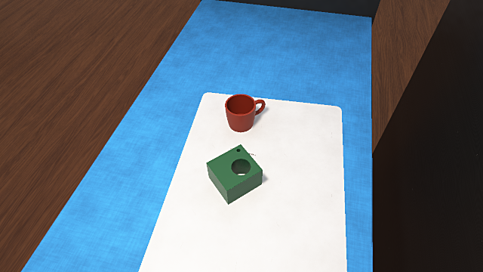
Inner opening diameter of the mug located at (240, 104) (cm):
7
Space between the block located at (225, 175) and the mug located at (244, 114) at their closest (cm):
8
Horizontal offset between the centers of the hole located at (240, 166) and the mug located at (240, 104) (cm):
17
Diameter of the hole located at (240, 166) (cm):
4
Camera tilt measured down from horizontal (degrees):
51
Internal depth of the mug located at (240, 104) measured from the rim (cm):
6
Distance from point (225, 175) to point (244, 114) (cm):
16
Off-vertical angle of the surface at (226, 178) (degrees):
90
